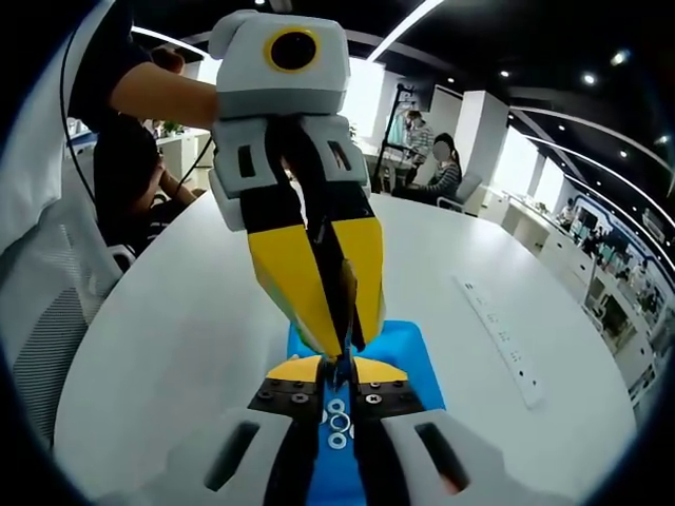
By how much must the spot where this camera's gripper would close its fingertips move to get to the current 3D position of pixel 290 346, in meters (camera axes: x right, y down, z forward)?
(-0.042, 0.008, 0.038)

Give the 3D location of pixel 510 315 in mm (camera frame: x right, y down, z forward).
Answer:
(322, 109, 316)

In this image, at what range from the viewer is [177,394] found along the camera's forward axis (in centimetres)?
13.3

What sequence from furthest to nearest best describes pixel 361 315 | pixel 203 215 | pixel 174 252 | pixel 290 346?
pixel 203 215, pixel 174 252, pixel 290 346, pixel 361 315

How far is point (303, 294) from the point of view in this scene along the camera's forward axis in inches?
2.75

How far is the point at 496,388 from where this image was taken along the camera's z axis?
0.191 m

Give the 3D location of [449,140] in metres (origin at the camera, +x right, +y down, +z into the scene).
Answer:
(1.046, -1.106, 1.708)

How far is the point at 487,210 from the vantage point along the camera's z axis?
2.633 metres

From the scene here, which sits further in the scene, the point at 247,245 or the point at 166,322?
the point at 247,245

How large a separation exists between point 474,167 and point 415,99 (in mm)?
2628

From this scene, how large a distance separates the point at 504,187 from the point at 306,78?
5485mm

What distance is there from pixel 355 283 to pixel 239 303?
226 mm

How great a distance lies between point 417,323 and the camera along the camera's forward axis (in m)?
0.275

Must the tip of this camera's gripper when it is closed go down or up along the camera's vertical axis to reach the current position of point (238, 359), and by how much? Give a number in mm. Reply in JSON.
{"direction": "down", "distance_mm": 38}

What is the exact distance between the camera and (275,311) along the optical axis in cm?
25.1

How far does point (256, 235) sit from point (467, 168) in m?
4.254

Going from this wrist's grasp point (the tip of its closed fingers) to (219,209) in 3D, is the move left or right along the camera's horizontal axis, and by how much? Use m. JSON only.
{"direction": "left", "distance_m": 0.054}

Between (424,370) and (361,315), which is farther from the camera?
(424,370)

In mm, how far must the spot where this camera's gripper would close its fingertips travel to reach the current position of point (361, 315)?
66

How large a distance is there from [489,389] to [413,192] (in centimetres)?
206.6

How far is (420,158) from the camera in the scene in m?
2.064

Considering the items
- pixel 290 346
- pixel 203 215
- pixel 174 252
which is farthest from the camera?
pixel 203 215

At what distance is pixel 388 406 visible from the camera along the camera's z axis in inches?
2.56

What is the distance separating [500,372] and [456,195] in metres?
2.044

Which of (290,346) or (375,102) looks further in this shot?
(375,102)

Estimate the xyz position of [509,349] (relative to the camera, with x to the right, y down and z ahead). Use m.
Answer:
(0.263, 0.141, 0.247)

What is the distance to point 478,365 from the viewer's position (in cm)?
22.3
